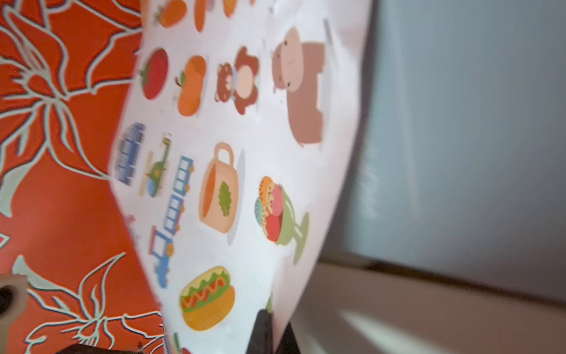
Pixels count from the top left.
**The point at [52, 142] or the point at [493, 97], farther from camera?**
The point at [52, 142].

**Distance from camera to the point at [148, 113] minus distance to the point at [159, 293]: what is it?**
Approximately 1.1 inches.

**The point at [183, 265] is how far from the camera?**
Approximately 6.3 inches.

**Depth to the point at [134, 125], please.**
Approximately 8.7 inches.

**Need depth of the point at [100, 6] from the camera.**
Approximately 16.3 inches.

